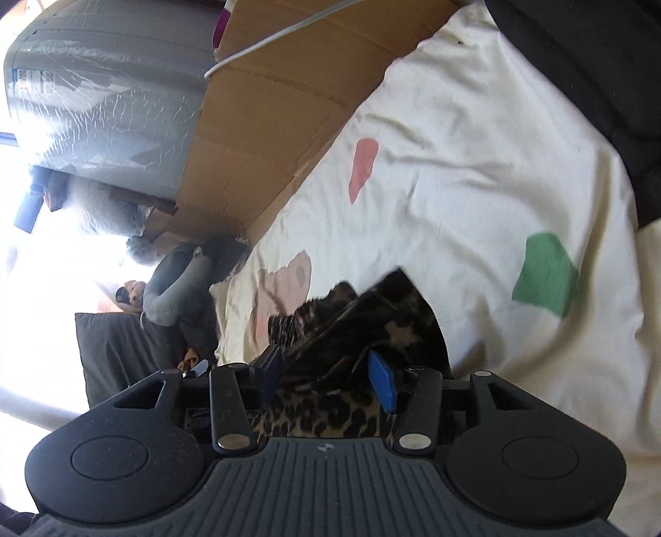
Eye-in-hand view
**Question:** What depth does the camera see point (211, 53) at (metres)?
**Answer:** 0.424 metres

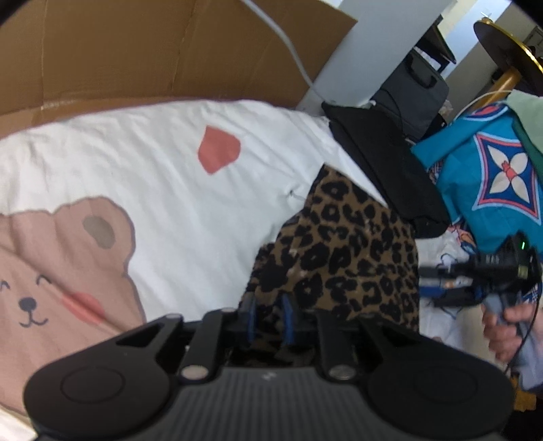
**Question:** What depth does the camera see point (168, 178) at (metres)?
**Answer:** 0.231 metres

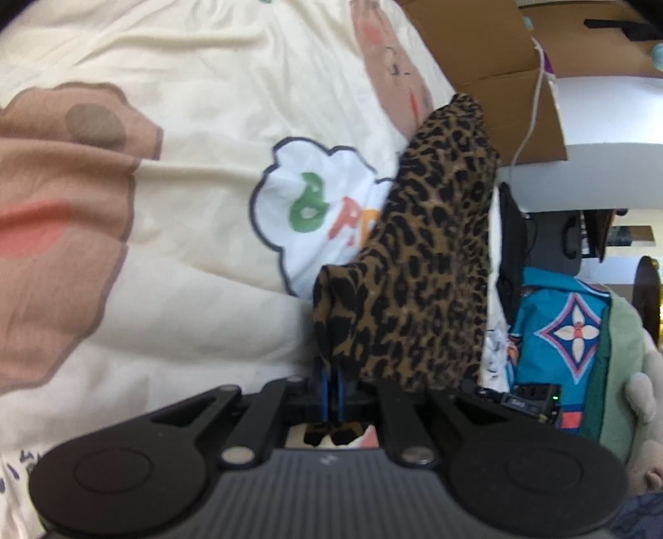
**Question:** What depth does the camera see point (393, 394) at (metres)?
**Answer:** 0.092 metres

